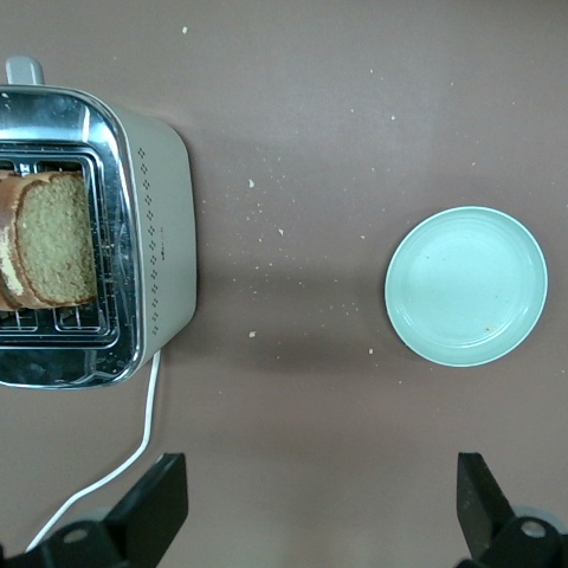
To approach the toaster from its side facing toward the gripper, should you come in from the left or right, in the camera's view? Right
If a hook dragged the toaster horizontally until it reached the nearer side edge of the picture, would it move left or right? Left
